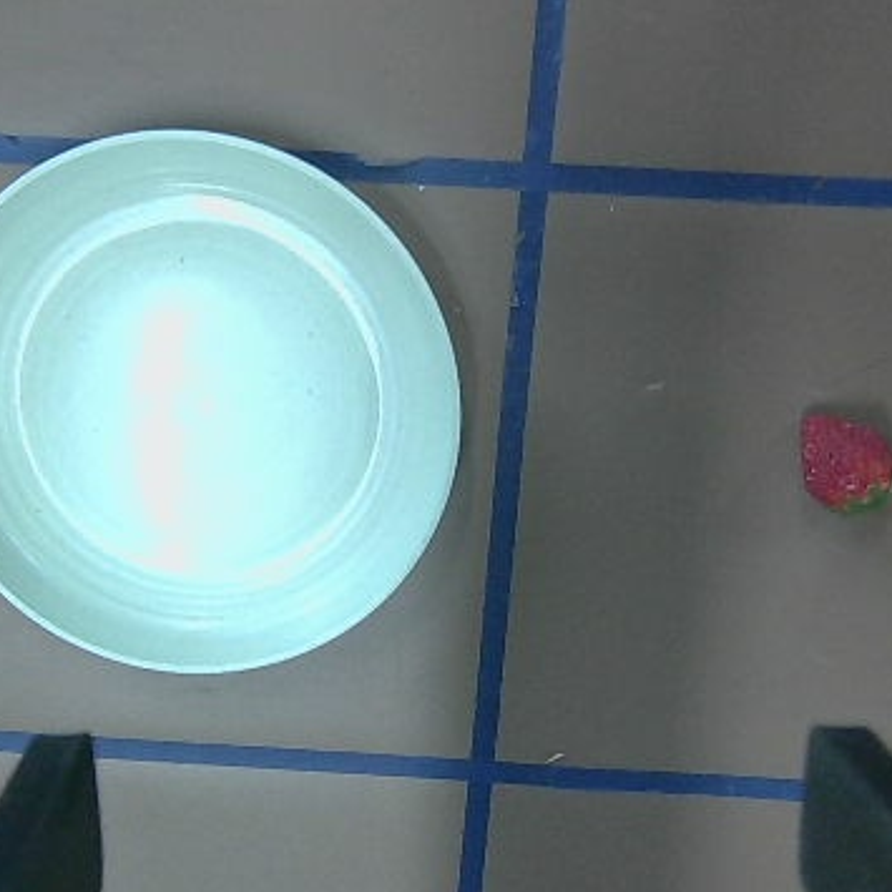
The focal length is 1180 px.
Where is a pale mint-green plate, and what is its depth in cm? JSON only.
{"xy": [189, 398], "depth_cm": 43.3}
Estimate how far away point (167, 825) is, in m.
0.49
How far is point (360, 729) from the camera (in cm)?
47.6
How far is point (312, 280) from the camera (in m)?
0.42
